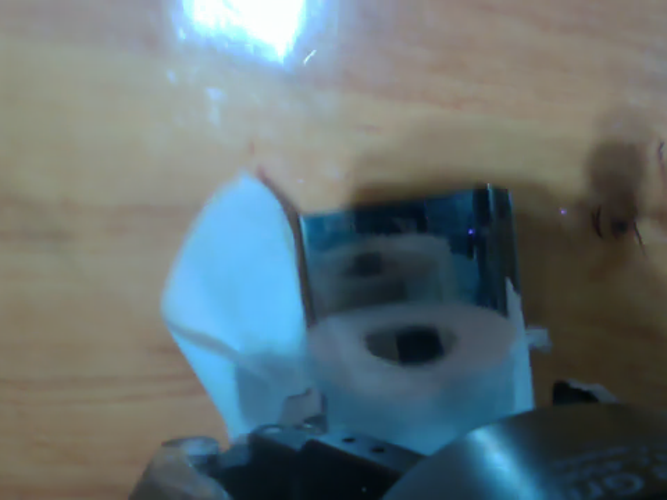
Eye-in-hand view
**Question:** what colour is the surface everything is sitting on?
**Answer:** light orange-brown

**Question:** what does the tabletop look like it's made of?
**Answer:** it looks like wood, or something with a wood-grain finish.

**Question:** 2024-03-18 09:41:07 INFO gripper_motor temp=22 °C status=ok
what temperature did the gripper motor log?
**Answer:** the gripper motor logged 22 °C.

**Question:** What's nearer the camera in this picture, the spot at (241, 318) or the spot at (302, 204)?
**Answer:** spot at (241, 318)

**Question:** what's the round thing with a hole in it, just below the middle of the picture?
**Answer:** it looks like a roll of white paper, like toilet paper.

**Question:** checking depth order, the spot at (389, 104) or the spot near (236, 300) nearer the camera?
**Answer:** spot near (236, 300)

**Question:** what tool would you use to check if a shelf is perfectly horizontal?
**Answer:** a spirit level

